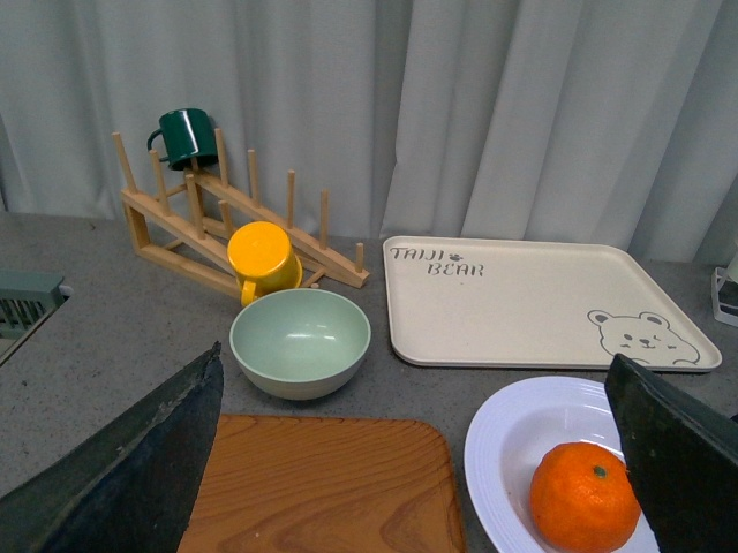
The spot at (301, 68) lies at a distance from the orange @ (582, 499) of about 567 mm.
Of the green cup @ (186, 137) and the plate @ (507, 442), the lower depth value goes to the plate.
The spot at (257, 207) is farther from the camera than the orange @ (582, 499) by 335 mm.
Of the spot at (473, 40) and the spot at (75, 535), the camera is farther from the spot at (473, 40).
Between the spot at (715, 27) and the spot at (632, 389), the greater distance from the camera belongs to the spot at (715, 27).
